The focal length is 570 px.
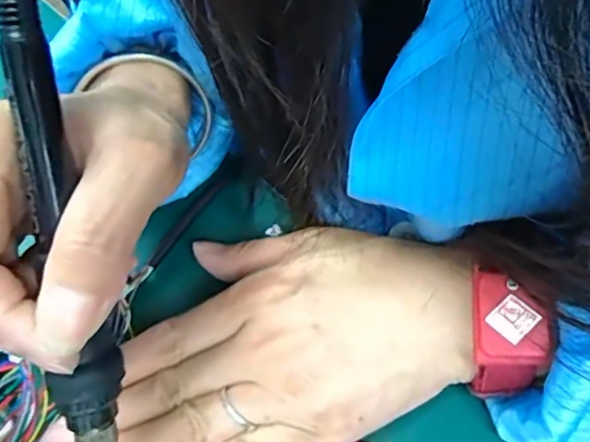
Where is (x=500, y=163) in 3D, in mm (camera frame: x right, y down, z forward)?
(64, -18, 165)

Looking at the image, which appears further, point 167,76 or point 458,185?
point 167,76

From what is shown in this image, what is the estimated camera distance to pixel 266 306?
0.769 feet

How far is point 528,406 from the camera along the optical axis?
211mm

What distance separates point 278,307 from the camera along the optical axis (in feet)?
0.761

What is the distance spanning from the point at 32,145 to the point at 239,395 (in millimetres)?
116

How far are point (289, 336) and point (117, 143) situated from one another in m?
0.096

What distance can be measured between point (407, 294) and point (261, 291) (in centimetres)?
5.9

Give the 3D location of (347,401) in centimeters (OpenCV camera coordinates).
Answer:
(2.2, 6.6, 21.8)

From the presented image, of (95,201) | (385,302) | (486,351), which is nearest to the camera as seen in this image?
(95,201)

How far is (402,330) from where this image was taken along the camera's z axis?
222 mm

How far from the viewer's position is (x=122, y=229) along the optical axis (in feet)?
0.578

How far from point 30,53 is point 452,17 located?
0.121 m

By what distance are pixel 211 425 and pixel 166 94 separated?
0.131 meters

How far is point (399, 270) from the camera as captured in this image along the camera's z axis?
0.232 metres

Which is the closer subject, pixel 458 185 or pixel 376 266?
pixel 458 185

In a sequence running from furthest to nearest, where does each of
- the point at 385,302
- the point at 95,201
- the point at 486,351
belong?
the point at 385,302, the point at 486,351, the point at 95,201

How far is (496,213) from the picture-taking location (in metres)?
0.181

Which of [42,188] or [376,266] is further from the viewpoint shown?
[376,266]

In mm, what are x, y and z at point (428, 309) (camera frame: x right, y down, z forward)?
(54, 34, 222)

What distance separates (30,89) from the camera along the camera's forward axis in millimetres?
174

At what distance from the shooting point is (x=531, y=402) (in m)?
0.211

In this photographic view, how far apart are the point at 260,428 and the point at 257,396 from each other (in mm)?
13
